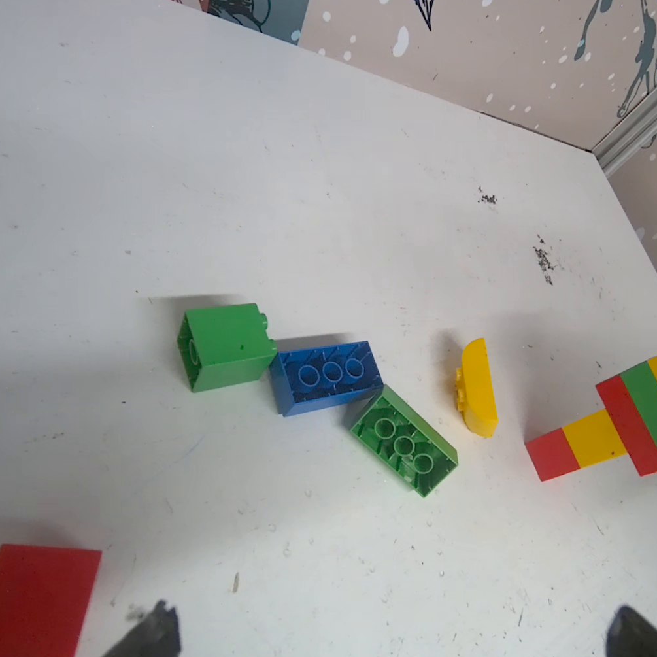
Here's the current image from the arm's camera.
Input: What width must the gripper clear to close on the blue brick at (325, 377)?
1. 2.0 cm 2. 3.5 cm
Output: 2. 3.5 cm
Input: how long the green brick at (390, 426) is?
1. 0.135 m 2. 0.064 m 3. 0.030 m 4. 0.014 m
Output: 2. 0.064 m
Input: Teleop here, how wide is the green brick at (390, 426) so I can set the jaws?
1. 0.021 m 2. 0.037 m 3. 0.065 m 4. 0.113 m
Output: 2. 0.037 m
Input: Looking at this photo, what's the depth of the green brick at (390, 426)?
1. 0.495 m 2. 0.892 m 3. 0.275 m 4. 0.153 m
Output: 3. 0.275 m
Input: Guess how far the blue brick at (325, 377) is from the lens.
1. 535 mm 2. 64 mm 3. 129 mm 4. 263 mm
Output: 4. 263 mm
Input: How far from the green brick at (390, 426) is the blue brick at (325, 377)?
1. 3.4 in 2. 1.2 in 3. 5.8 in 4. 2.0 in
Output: 4. 2.0 in
